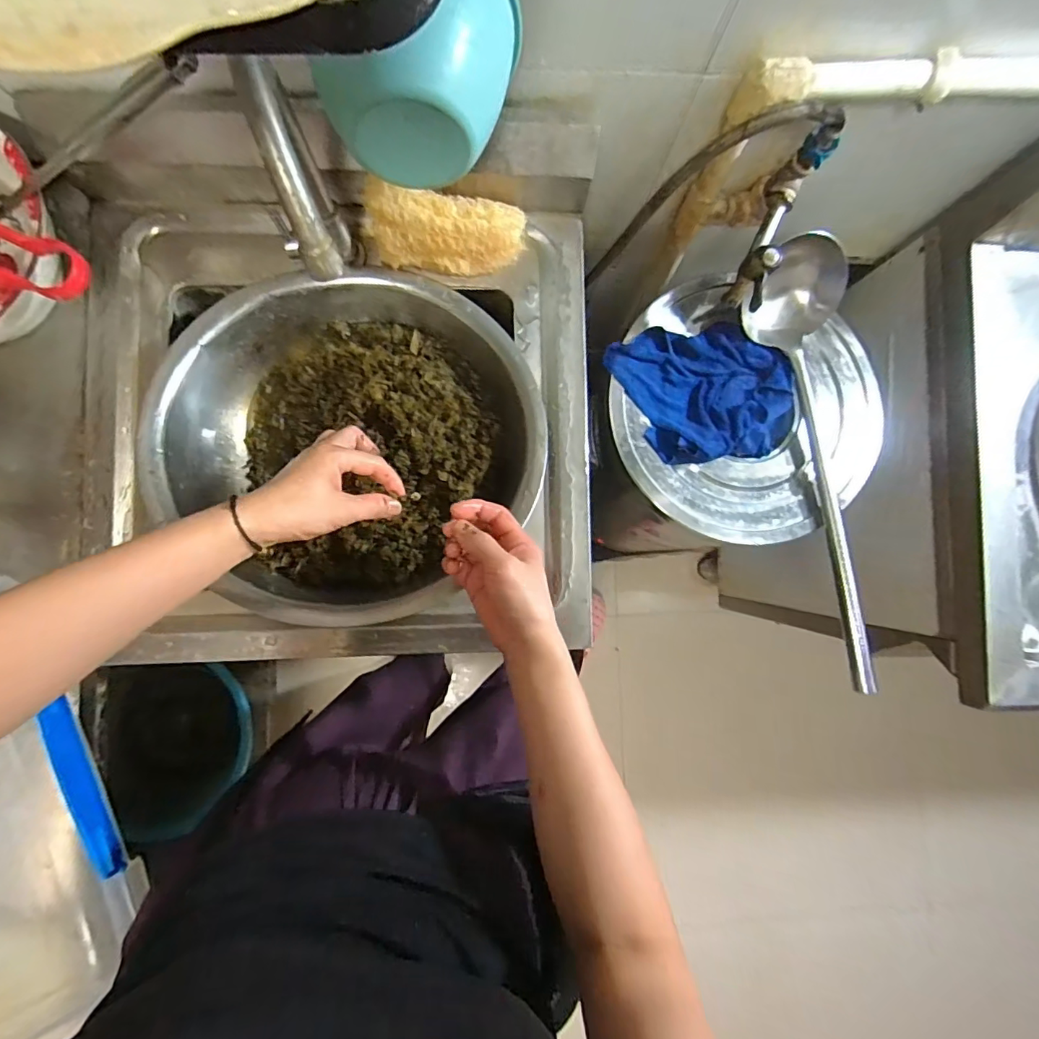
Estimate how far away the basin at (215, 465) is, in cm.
49.7
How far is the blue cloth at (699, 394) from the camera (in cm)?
58.8
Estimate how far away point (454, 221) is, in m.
0.473
